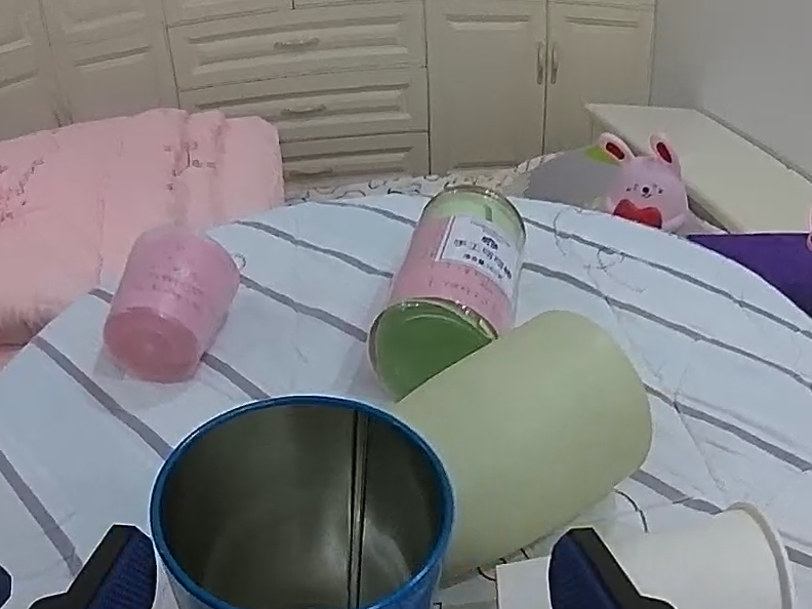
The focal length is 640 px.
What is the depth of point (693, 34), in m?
1.477
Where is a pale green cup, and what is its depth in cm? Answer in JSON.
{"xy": [523, 441], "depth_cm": 20.6}
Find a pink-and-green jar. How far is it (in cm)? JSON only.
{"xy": [448, 306], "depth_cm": 27.3}
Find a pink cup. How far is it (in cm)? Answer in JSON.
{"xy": [168, 311], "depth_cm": 31.1}
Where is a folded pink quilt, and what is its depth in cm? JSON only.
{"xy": [3, 276], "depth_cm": 80.4}
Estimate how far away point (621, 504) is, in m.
0.248
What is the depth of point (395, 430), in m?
0.149
